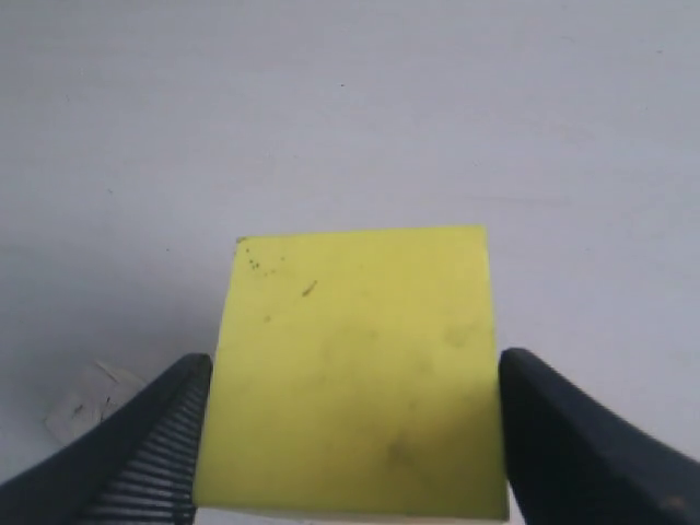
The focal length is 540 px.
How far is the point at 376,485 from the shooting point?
0.096 m

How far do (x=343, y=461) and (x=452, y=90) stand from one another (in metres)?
0.290

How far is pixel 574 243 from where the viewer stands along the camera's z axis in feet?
0.915

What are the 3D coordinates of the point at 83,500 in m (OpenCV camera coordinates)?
(-0.032, 0.032, 0.067)

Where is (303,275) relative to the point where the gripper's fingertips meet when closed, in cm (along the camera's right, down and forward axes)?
(-1.2, -2.6, 0.2)

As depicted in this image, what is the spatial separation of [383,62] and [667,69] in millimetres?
172

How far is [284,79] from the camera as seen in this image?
0.394 meters

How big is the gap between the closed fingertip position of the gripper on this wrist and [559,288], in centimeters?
18.4

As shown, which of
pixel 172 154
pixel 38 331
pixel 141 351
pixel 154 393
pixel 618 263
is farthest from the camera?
pixel 172 154

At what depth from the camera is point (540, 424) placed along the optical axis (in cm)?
9.7

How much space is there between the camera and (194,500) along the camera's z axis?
3.99 inches

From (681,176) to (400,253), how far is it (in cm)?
22.8

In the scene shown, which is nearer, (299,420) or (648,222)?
(299,420)

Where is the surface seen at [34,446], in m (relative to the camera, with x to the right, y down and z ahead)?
(-0.183, 0.120, 0.318)

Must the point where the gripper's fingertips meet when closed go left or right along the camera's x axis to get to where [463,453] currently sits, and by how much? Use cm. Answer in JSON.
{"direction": "right", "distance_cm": 1.9}

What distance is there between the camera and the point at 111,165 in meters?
0.405

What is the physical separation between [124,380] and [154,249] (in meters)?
0.099

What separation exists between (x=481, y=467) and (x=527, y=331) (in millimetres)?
184

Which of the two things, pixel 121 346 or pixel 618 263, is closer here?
pixel 618 263

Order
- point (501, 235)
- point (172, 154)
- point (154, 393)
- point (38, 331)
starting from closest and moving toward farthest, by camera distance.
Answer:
point (154, 393), point (501, 235), point (38, 331), point (172, 154)

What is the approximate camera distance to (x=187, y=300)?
33.2cm

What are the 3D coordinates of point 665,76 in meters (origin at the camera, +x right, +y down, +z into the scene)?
(0.179, -0.094, 0.308)

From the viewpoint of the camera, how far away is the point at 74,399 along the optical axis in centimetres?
27.9

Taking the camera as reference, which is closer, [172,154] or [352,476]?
[352,476]

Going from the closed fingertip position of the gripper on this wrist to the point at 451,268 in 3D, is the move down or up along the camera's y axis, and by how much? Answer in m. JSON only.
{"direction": "up", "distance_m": 0.028}

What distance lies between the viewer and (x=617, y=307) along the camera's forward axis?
0.259m

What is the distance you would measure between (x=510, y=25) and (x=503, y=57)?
0.027 m
